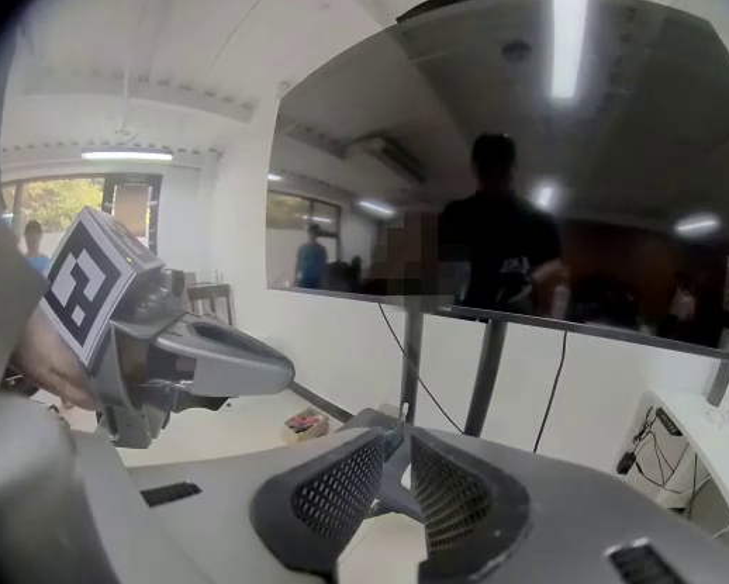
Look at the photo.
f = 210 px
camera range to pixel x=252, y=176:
1890 mm
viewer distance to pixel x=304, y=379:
1535 mm
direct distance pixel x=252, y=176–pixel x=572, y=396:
2741 mm
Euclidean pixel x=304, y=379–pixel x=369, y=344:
746 mm
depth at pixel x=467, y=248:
295 mm
